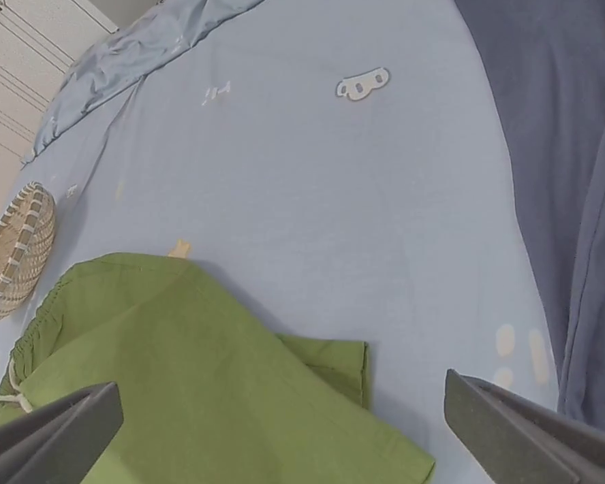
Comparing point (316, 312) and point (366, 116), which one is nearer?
point (316, 312)

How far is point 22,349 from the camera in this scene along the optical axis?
36.6 centimetres

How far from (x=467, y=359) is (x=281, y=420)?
0.111 m

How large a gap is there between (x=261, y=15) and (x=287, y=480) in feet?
1.927

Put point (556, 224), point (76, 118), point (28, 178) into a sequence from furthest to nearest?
point (28, 178) → point (76, 118) → point (556, 224)

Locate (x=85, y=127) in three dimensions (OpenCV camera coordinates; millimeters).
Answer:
(-553, -287, 773)

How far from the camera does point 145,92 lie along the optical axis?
0.617 m

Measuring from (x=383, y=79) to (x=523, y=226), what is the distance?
7.06 inches

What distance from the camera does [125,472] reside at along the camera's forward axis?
193 mm

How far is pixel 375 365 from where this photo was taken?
197mm

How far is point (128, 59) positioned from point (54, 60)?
3.226 feet

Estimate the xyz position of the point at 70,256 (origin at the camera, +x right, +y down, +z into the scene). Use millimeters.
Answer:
(-357, 27, 479)

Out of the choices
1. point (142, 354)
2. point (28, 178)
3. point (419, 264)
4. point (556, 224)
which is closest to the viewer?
point (556, 224)

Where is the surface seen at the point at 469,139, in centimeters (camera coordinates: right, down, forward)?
(11.5, -6.8, 22.4)

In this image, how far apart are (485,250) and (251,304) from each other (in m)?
0.164

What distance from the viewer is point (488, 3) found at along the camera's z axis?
0.247m

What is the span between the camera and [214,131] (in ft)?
1.307

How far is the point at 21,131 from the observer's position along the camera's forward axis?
66.62 inches

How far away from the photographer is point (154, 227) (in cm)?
38.0

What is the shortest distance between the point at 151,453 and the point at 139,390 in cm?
4.6

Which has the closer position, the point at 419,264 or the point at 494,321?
the point at 494,321

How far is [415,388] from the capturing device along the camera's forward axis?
0.594 ft

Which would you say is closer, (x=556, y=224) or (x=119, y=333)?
(x=556, y=224)
